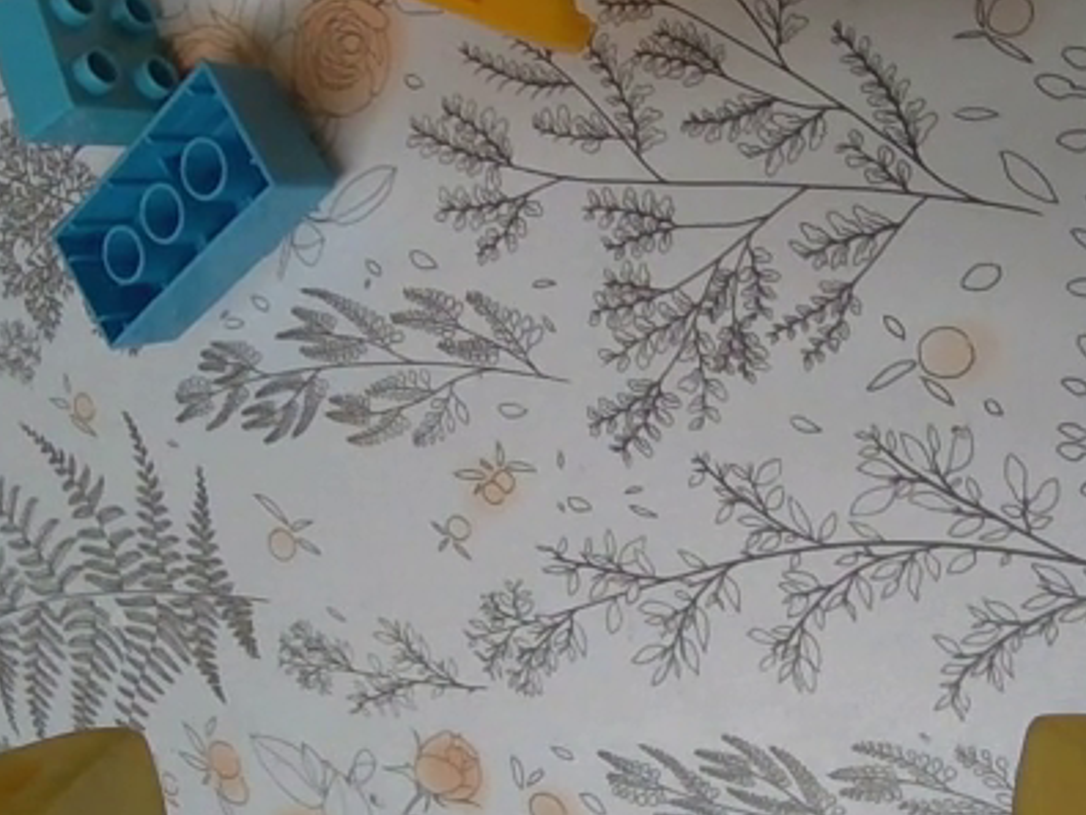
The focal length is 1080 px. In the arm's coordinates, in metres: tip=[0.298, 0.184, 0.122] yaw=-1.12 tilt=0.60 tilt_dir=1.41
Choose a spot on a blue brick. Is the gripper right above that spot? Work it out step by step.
Blue brick: pixel (223, 174)
Spot straight below the gripper: (884, 500)
Gap right in the image ≈ -0.128 m
Gap up in the image ≈ 0.062 m
Image right, in the arm's axes = (cos(yaw), sin(yaw)) = (cos(-1.12), sin(-1.12)) = (0.436, -0.900)
Image up, in the arm's axes = (-sin(yaw), cos(yaw)) = (0.900, 0.436)
Move = gap right × image right + gap up × image up = -0.128 × (0.436, -0.900) + 0.062 × (0.900, 0.436) = (0.000, 0.142) m
Goal = tip + move = (0.298, 0.184) + (0.000, 0.142) = (0.298, 0.326) m
Distance to move = √(0.000² + 0.142²) = 0.142 m
Lined up (within 0.02 m)? 0.142 ≥ 0.02, so no
